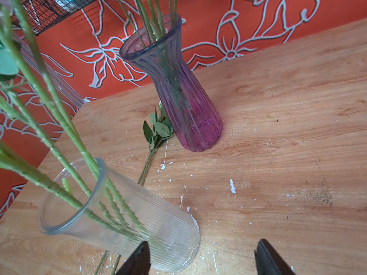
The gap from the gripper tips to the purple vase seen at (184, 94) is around 24.6 cm.
